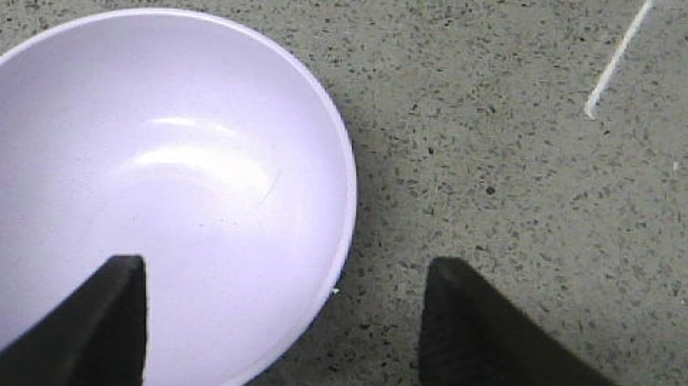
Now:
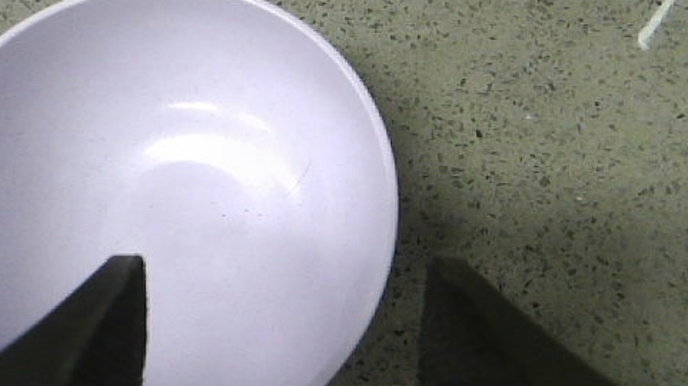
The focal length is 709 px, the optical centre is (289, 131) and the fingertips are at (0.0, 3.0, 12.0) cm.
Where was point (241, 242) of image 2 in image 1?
[217, 246]
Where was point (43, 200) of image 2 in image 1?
[36, 210]
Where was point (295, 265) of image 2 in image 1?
[266, 266]
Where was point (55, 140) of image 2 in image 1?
[47, 155]
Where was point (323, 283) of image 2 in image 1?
[291, 281]
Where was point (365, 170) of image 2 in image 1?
[330, 180]
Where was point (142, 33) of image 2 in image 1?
[129, 56]
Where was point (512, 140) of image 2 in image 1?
[460, 155]
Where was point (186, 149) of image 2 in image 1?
[169, 163]
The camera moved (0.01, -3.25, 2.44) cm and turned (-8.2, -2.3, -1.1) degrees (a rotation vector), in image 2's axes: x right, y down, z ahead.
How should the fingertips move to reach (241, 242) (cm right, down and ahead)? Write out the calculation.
In image 1: (217, 246)
Lens distortion: small
Corrected for the turn = (217, 246) rotated by (8.2, 2.3, 1.1) degrees = (245, 142)
Parallax in y = 142 - 242 = -100 px
Pixels from centre = 142 - 131 = 11 px
Depth = (focal length * move down - pixels from centre * move ahead) / parallax = (709 * (-3.25) - 11 * 2.44) / (-100) = (-2304.25 - 26.84) / (-100) = -2331.09 / (-100) = 23.3 cm
Right of the camera = (x - centre x) * depth / focal length = (241 - 289) * 23.3 / 709 = -1.6 cm
Down from the camera = (y - centre y) * depth / focal length = (242 - 131) * 23.3 / 709 = 3.6 cm
From the fingertips = (right, down, depth) - fingertips = (-1.6, 3.6, 23.3) - (0.0, 3.0, 12.0) = (-1.6, 0.6, 11.3) cm
Would closing now pinch that exact spot? no
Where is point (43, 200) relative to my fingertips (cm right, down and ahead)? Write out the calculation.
In image 1: (36, 210)
Lens distortion: small
Corrected for the turn = (36, 210) rotated by (8.2, 2.3, 1.1) degrees = (68, 103)
Parallax in y = 103 - 200 = -97 px
Pixels from centre = 103 - 131 = -28 px
Depth = (focal length * move down - pixels from centre * move ahead) / parallax = (709 * (-3.25) - (-28) * 2.44) / (-97) = (-2304.25 - (-68.32)) / (-97) = -2235.93 / (-97) = 23.1 cm
Right of the camera = (x - centre x) * depth / focal length = (43 - 289) * 23.1 / 709 = -8.0 cm
Down from the camera = (y - centre y) * depth / focal length = (200 - 131) * 23.1 / 709 = 2.2 cm
From the fingertips = (right, down, depth) - fingertips = (-8.0, 2.2, 23.1) - (0.0, 3.0, 12.0) = (-8.0, -0.8, 11.1) cm
Would closing now pinch that exact spot? no
